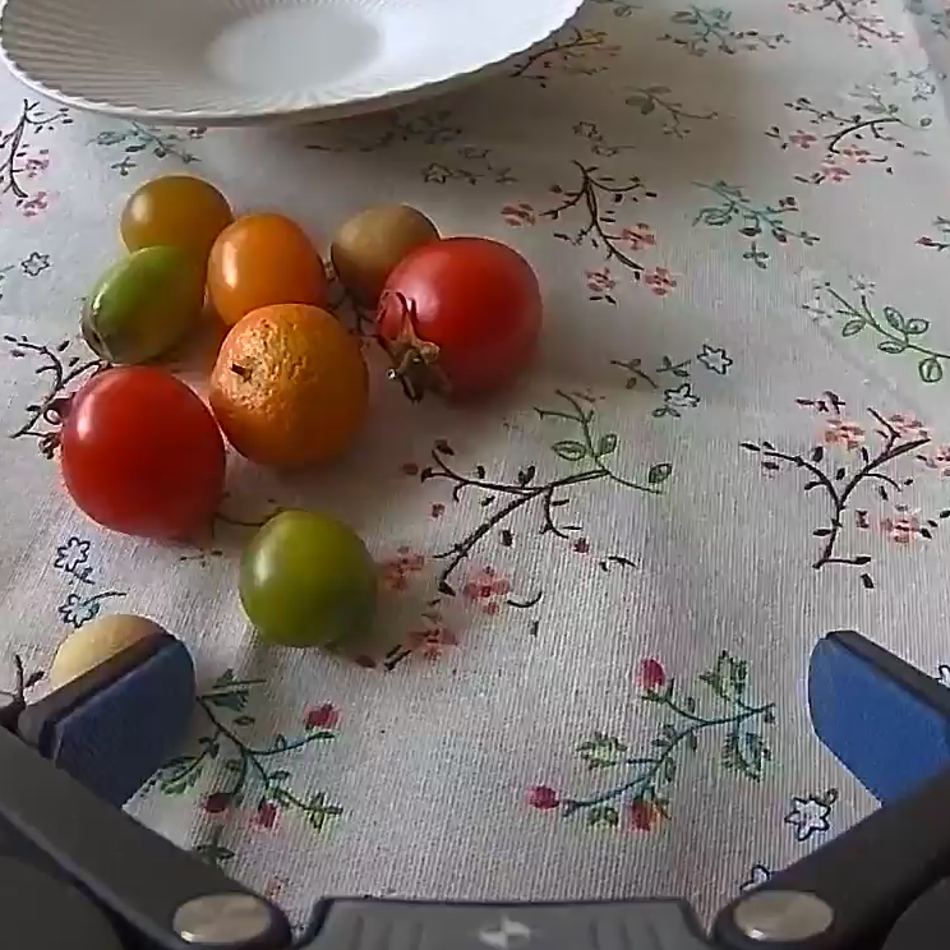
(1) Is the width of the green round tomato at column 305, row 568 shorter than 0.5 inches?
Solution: no
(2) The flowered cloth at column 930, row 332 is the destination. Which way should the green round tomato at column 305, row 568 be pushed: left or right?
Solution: right
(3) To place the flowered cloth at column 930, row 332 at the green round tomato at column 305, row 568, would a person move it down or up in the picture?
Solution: down
